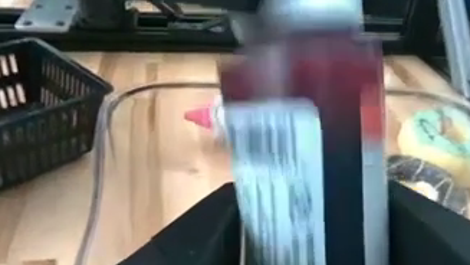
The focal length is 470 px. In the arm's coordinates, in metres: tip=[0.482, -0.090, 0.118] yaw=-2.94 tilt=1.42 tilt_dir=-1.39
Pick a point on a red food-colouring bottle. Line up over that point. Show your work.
Red food-colouring bottle: pixel (303, 110)
Where the gripper would land: (314, 197)
Gap right in the picture: about -0.009 m
Gap up in the picture: about -0.017 m, after correcting for the viewing angle (in raw pixels, the point is above the landing spot)
Picture right, in the arm's axes = (cos(yaw), sin(yaw)) = (cos(-2.94), sin(-2.94)) = (-0.980, -0.200)
Picture up, in the arm's axes = (-sin(yaw), cos(yaw)) = (0.200, -0.980)
Move = gap right * picture right + gap up * picture up = -0.009 * (-0.980, -0.200) + (-0.017) * (0.200, -0.980) = (0.005, 0.018) m
New position = tip + move = (0.482, -0.090) + (0.005, 0.018) = (0.487, -0.072) m
Length of the move = sqrt(0.005^2 + 0.018^2) = 0.019 m
Lined up before the move (within 0.02 m)? 0.019 < 0.02, so yes
